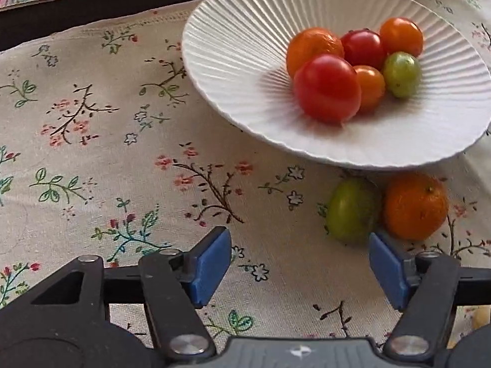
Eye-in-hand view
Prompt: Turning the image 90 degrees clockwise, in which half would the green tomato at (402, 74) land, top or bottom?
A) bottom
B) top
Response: A

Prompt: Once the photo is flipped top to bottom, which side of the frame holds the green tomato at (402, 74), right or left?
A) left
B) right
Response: B

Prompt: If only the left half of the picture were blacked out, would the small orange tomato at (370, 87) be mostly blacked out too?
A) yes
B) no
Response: B

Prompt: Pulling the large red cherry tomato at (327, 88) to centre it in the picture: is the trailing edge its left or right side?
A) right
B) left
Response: A

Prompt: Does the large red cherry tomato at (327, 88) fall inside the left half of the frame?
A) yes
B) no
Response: B

